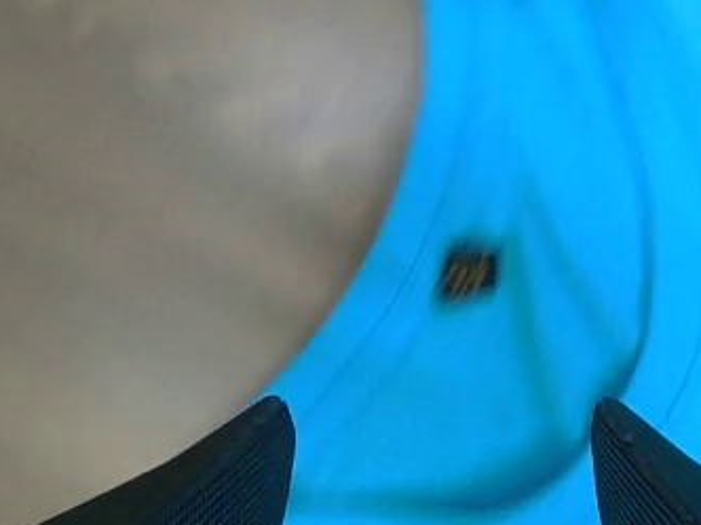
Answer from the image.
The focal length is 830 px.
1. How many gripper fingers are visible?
Two gripper fingers are visible.
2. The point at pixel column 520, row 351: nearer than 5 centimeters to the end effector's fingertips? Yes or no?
no
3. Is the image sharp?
No, it's quite blurry.
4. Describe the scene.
A bright blue, fabric-like item with soft folds and a curved edge lies on a blurry grey-brown surface. A small dark rectangular patch with lighter tan marks is on the blue material. Two black, ridged gripper fingers reach in from the bottom of the view.
